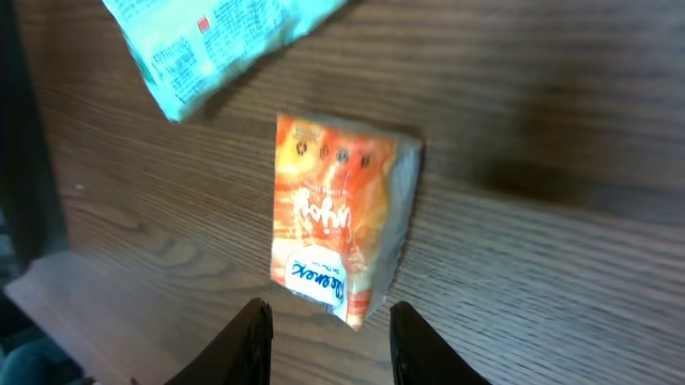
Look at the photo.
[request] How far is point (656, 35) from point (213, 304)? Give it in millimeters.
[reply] Roughly 253 mm.
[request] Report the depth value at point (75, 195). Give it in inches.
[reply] I'd say 12.5 in.
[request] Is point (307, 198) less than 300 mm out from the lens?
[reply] Yes.
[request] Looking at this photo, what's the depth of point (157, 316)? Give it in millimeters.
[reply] 288 mm from the camera.
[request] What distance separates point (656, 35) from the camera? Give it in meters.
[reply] 0.090 m, roughly.
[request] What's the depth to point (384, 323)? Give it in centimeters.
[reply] The depth is 16.2 cm.
